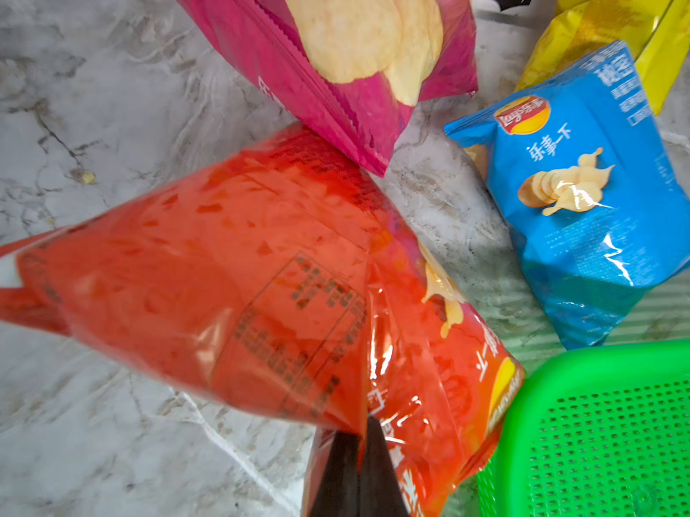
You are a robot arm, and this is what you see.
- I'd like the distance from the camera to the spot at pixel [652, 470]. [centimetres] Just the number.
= 23.6
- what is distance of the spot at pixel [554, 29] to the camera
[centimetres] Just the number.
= 26.8
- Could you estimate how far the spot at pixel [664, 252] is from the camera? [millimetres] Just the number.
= 210
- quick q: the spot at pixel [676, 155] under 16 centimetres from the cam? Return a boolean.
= False
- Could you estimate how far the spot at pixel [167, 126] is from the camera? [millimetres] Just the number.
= 252
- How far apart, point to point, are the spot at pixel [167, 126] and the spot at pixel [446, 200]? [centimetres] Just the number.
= 24.9
